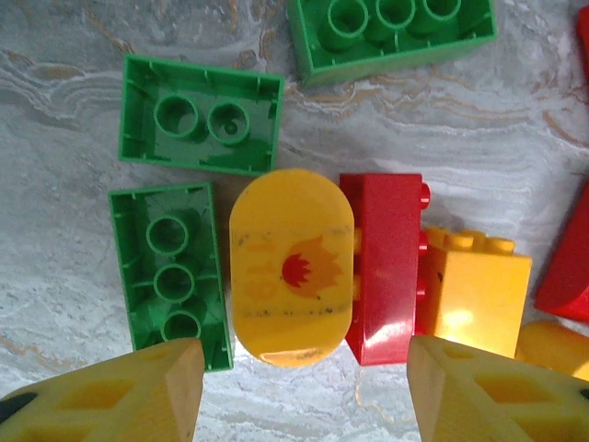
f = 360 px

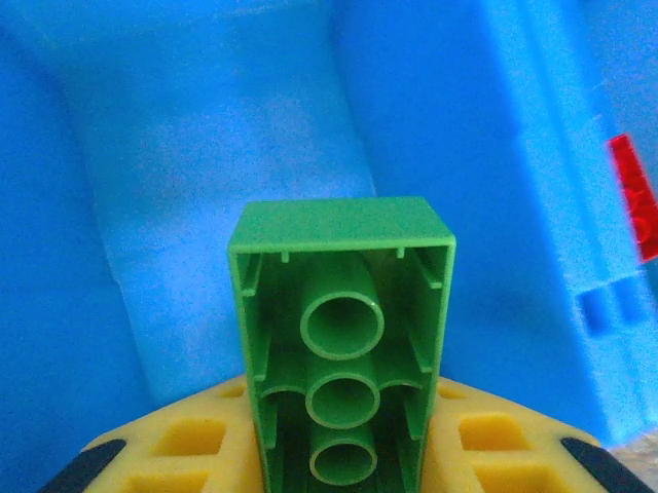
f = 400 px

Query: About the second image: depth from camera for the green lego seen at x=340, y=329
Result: Roughly 2.9 inches from the viewpoint.
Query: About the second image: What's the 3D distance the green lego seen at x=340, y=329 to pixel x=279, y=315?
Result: approx 0.5 inches
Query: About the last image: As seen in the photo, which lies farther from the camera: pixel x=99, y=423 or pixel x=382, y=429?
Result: Pixel x=99, y=423, it's more distant.
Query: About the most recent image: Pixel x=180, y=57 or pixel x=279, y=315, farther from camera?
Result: Pixel x=180, y=57, it's more distant.
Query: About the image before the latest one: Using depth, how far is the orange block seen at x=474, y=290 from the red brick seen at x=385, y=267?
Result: It's about 1.3 inches.
